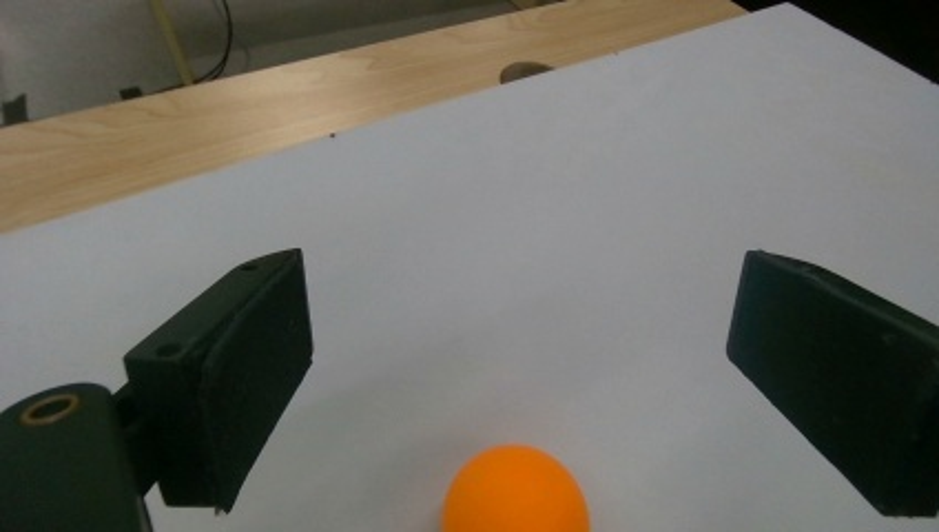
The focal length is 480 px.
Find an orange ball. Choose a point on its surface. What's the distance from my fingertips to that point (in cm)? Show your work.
Where the fingertips would meet: at (512, 274), depth ≈ 11.2 cm
Orange ball: at (512, 493), depth ≈ 12.1 cm
Forward = object depth − fingertip depth = 12.1 − 11.2 = 0.9 cm
Right of the fingertips ≈ 0.1 cm
Down from the fingertips ≈ 5.6 cm
Total distance = √(forward² + right² + down²) = √(0.9² + 0.1² + 5.6²) = 5.7 cm
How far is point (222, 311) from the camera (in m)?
0.072
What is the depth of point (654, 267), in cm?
21.6
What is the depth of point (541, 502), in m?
0.121
